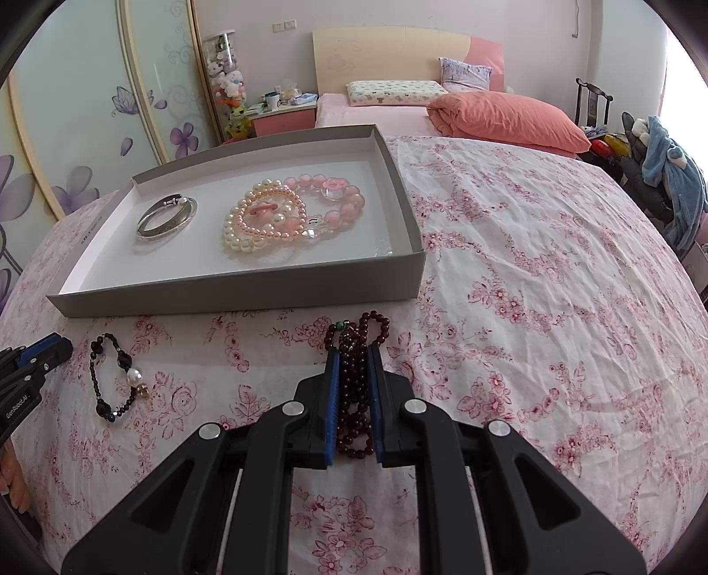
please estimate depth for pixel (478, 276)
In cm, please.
around 15.7 cm
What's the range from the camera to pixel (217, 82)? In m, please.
around 1.367 m
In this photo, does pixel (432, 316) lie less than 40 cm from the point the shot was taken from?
yep
